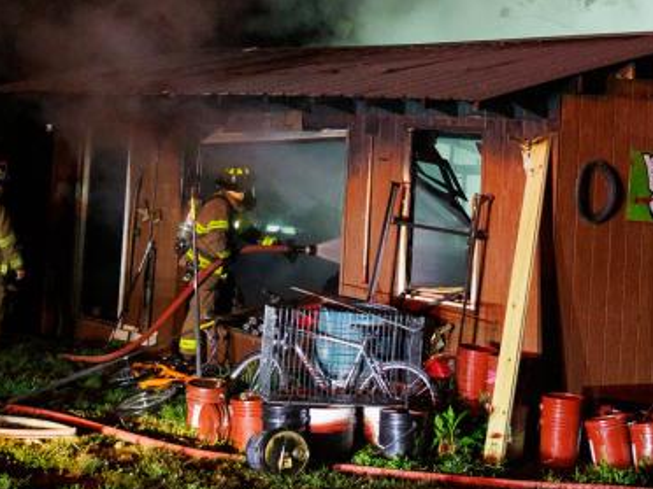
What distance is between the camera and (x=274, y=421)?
843cm

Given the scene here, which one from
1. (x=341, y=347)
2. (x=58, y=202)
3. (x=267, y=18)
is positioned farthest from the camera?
(x=267, y=18)

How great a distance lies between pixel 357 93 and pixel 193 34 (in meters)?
12.1

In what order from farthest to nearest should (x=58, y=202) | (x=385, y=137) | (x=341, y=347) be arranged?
(x=58, y=202), (x=385, y=137), (x=341, y=347)

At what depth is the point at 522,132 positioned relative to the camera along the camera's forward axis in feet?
30.6

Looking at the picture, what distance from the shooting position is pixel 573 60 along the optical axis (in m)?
9.48

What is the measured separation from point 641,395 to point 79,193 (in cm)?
774

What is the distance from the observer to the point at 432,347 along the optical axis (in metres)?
10.1

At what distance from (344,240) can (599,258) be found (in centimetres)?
282

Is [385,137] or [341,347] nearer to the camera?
[341,347]

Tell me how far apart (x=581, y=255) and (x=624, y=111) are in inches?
52.4

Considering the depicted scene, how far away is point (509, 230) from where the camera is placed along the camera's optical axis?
9.46m

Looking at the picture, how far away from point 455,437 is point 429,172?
4.09 meters

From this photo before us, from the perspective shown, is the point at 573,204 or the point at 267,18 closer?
the point at 573,204

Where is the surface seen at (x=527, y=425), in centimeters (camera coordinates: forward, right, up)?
(893, 163, -146)

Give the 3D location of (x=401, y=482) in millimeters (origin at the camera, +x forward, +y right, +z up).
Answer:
(8030, 550, -1691)

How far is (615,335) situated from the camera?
947cm

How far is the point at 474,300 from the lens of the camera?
9837 millimetres

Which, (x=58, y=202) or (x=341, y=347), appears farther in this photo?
(x=58, y=202)

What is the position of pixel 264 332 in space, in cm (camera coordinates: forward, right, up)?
(890, -47, -68)

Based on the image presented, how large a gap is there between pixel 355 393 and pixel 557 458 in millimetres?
1686

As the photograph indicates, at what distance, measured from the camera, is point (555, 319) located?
9216mm

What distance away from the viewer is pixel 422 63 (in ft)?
36.9
